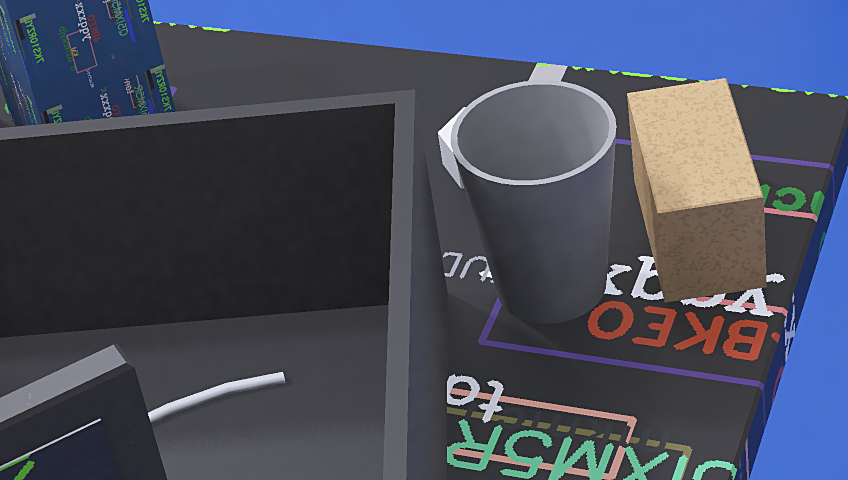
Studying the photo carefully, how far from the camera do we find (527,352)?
1028mm

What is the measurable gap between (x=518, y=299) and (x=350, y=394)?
0.088 metres

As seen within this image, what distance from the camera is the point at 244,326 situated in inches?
41.72

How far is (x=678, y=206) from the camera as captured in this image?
100.5cm

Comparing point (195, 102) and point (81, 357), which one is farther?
point (195, 102)

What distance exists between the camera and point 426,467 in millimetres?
892

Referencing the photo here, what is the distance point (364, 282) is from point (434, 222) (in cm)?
4.8

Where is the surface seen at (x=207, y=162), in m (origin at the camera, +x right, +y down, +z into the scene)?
(-0.095, -0.034, 1.003)

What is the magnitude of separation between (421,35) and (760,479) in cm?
79.5

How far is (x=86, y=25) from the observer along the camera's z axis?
1.085 m

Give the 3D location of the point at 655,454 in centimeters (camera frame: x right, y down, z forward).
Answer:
(9.9, 9.1, 97.1)

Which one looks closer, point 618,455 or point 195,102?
point 618,455

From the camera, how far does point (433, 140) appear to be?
1151 millimetres

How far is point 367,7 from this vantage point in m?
2.693

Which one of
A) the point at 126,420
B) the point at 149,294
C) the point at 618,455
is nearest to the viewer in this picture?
the point at 126,420

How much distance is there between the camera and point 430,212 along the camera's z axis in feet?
3.313

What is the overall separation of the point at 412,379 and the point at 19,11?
313mm
